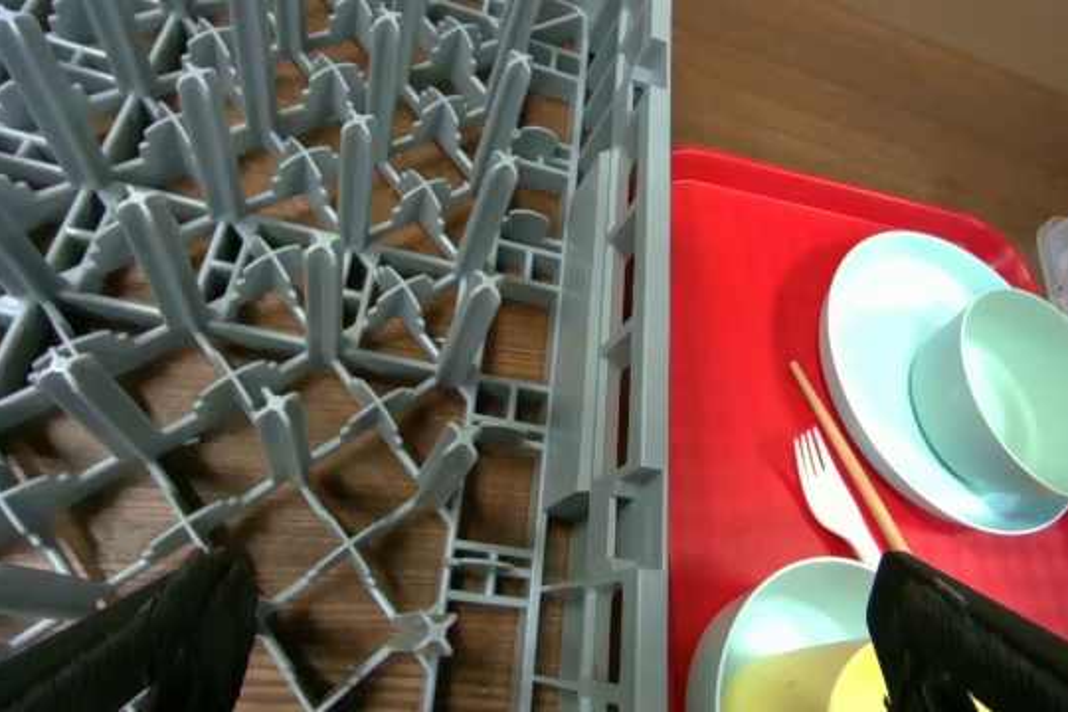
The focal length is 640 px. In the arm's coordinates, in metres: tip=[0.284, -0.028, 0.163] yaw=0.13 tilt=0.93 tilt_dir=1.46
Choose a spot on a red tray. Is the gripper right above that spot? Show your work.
Red tray: at (770, 224)
Where the gripper would land: (430, 622)
Offset right in the picture ≈ 0.184 m
Offset up in the picture ≈ 0.230 m
Picture right, in the arm's axes = (cos(yaw), sin(yaw)) = (cos(0.13), sin(0.13)) = (0.992, 0.130)
Picture up, in the arm's axes = (-sin(yaw), cos(yaw)) = (-0.130, 0.992)
Move = offset right * picture right + offset up * picture up = 0.184 * (0.992, 0.130) + 0.230 * (-0.130, 0.992) = (0.153, 0.252) m
Goal = tip + move = (0.284, -0.028) + (0.153, 0.252) = (0.437, 0.224) m
Distance to move = sqrt(0.153^2 + 0.252^2) = 0.295 m
Lined up (within 0.02 m)? 0.295 >= 0.02, so no
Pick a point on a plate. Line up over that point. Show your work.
Plate: at (910, 277)
Where the gripper would land: (430, 622)
Offset right in the picture ≈ 0.280 m
Offset up in the picture ≈ 0.207 m
Picture right, in the arm's axes = (cos(yaw), sin(yaw)) = (cos(0.13), sin(0.13)) = (0.992, 0.130)
Picture up, in the arm's axes = (-sin(yaw), cos(yaw)) = (-0.130, 0.992)
Move = offset right * picture right + offset up * picture up = 0.280 * (0.992, 0.130) + 0.207 * (-0.130, 0.992) = (0.251, 0.242) m
Goal = tip + move = (0.284, -0.028) + (0.251, 0.242) = (0.535, 0.214) m
Distance to move = sqrt(0.251^2 + 0.242^2) = 0.349 m
Already lined up (within 0.02 m)? 0.349 >= 0.02, so no
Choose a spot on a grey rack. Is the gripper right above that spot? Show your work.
Grey rack: at (58, 66)
Where the gripper would land: (430, 622)
Offset right in the picture ≈ -0.145 m
Offset up in the picture ≈ 0.164 m
Picture right, in the arm's axes = (cos(yaw), sin(yaw)) = (cos(0.13), sin(0.13)) = (0.992, 0.130)
Picture up, in the arm's axes = (-sin(yaw), cos(yaw)) = (-0.130, 0.992)
Move = offset right * picture right + offset up * picture up = -0.145 * (0.992, 0.130) + 0.164 * (-0.130, 0.992) = (-0.165, 0.144) m
Goal = tip + move = (0.284, -0.028) + (-0.165, 0.144) = (0.119, 0.116) m
Distance to move = sqrt((-0.165)^2 + 0.144^2) = 0.219 m
Lined up (within 0.02 m)? 0.219 >= 0.02, so no
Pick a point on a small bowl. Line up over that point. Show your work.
Small bowl: at (1021, 412)
Where the gripper would land: (430, 622)
Offset right in the picture ≈ 0.349 m
Offset up in the picture ≈ 0.128 m
Picture right, in the arm's axes = (cos(yaw), sin(yaw)) = (cos(0.13), sin(0.13)) = (0.992, 0.130)
Picture up, in the arm's axes = (-sin(yaw), cos(yaw)) = (-0.130, 0.992)
Move = offset right * picture right + offset up * picture up = 0.349 * (0.992, 0.130) + 0.128 * (-0.130, 0.992) = (0.330, 0.172) m
Goal = tip + move = (0.284, -0.028) + (0.330, 0.172) = (0.614, 0.144) m
Distance to move = sqrt(0.330^2 + 0.172^2) = 0.372 m
Already lined up (within 0.02 m)? 0.372 >= 0.02, so no
